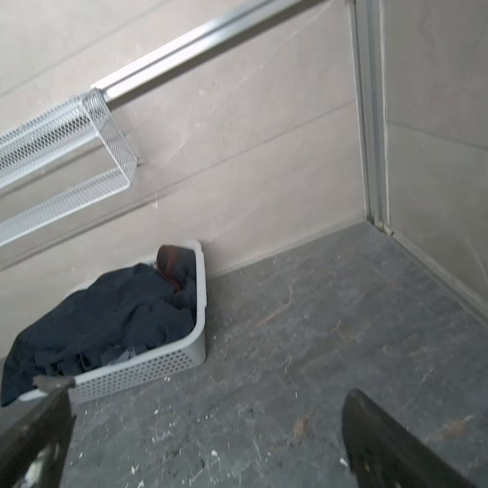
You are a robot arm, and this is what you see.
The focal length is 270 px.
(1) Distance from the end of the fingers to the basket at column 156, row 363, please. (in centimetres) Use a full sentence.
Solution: The separation between the fingertips and the basket at column 156, row 363 measures 38.1 centimetres.
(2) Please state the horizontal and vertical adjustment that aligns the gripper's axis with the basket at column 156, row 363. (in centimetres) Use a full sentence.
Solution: In the end effector's frame, pointing the fingers straight at the basket at column 156, row 363 calls for a shift of 8.1 centimetres left and 27.3 centimetres down.
